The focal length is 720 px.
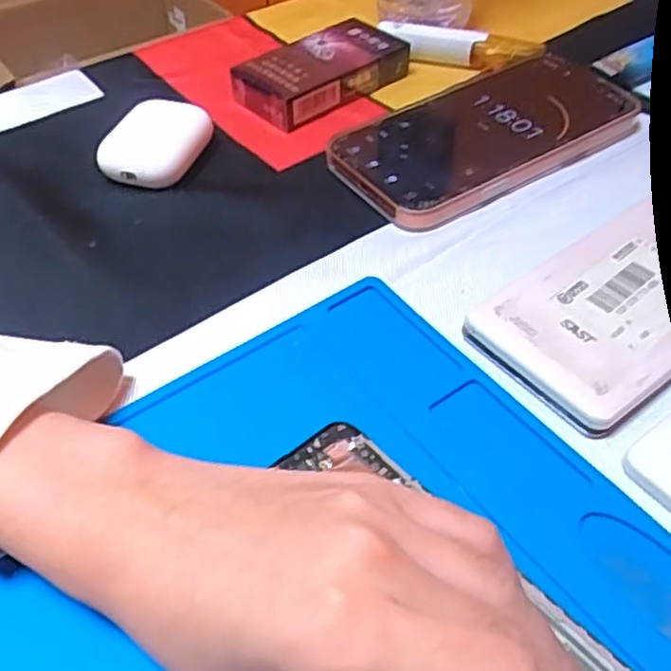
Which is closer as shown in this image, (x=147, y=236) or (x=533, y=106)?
(x=147, y=236)

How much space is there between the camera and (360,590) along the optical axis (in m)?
0.159

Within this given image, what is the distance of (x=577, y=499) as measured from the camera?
0.801ft

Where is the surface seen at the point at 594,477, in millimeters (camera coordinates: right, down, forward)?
(91, 50, 251)

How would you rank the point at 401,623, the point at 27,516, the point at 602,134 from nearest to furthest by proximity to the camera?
the point at 401,623
the point at 27,516
the point at 602,134

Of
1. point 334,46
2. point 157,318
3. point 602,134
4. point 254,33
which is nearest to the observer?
point 157,318

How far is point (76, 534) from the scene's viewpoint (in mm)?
195

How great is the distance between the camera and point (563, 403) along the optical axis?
26.4 centimetres

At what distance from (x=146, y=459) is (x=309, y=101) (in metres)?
0.254

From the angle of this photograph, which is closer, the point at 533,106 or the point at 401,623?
the point at 401,623

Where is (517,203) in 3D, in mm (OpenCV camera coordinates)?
(90, -66, 356)

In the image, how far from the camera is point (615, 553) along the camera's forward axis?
0.232 meters

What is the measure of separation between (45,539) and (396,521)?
0.096m

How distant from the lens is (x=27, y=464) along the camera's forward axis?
0.207 m

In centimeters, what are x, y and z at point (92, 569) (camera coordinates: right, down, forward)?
(-6.5, 6.3, 19.3)

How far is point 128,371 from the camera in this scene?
288mm

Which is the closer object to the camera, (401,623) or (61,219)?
(401,623)

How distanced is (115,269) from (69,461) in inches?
5.39

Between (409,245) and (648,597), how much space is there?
0.180 meters

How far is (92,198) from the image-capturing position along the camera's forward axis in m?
0.361

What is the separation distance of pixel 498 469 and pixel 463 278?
0.098 metres

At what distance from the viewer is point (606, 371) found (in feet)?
0.879

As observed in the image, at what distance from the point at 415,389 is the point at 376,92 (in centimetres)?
22.9
